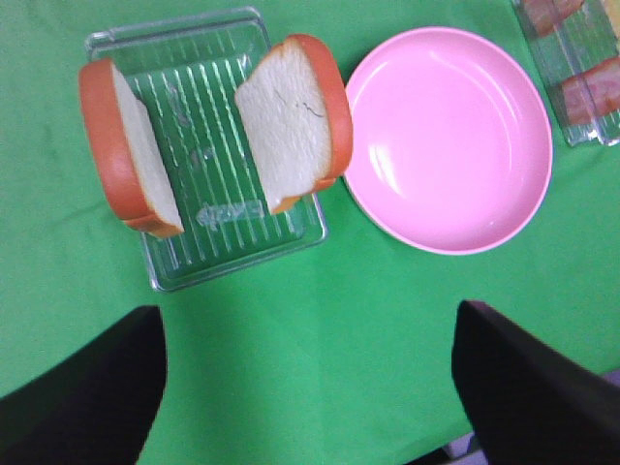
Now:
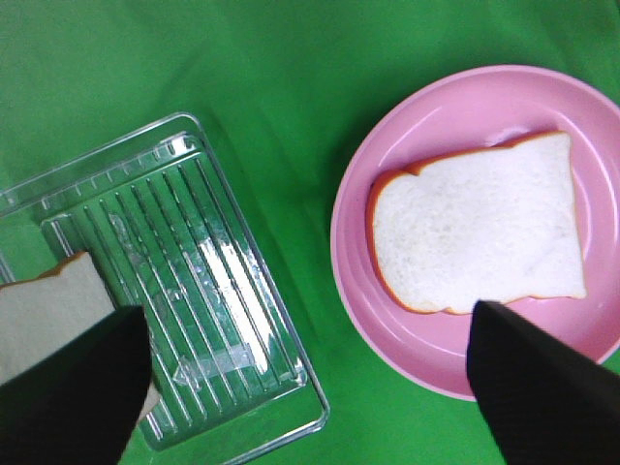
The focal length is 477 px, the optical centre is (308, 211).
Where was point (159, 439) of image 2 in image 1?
[174, 267]
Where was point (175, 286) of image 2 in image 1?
[209, 148]
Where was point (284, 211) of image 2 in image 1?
hidden
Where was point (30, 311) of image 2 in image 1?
[134, 99]
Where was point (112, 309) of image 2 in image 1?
[159, 152]
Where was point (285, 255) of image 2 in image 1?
hidden
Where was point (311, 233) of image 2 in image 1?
hidden
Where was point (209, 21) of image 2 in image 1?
out of view
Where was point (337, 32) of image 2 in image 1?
out of view
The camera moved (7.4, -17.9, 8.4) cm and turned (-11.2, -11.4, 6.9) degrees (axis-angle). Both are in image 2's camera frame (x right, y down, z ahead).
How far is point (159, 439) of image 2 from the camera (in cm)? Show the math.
Same point in image 1: (174, 267)
Lens distortion: small
With the camera's turn undone = (174, 267) rotated by (11.2, 11.4, -6.9) degrees = (275, 183)
Disparity in y = 183 − 439 = -256 px
Pixels from centre = 183 − 211 = -28 px
Depth = (focal length × move down − pixels from centre × move ahead) / disparity = (477 × (-17.9) − (-28) × 8.4) / (-256) = (-8538.3 − (-235.2)) / (-256) = -8303.1 / (-256) = 32.4 cm
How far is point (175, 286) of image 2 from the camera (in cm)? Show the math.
Same point in image 1: (209, 148)
Lens distortion: small
With the camera's turn undone = (209, 148) rotated by (11.2, 11.4, -6.9) degrees = (291, 59)
Disparity in y = 59 − 286 = -227 px
Pixels from centre = 59 − 211 = -152 px
Depth = (focal length × move down − pixels from centre × move ahead) / disparity = (477 × (-17.9) − (-152) × 8.4) / (-227) = (-8538.3 − (-1276.8)) / (-227) = -7261.5 / (-227) = 32.0 cm
